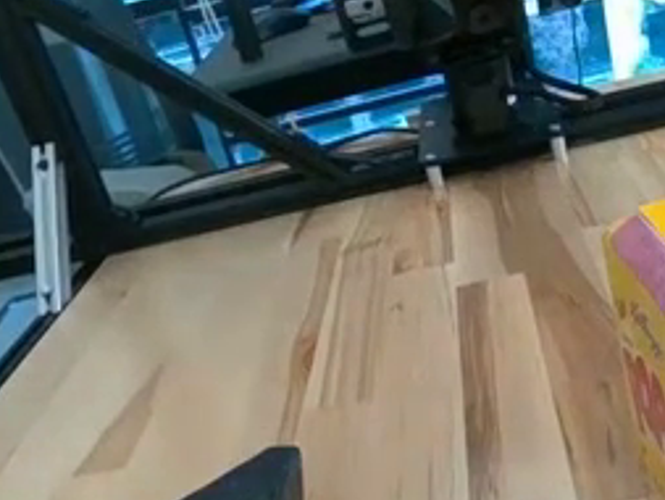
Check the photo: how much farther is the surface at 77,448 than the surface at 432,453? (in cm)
10.4 cm.

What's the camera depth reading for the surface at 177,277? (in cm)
70.9 cm.

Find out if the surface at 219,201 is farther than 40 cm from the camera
Yes.

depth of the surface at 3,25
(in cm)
73.7 cm.

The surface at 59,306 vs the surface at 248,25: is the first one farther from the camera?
No.

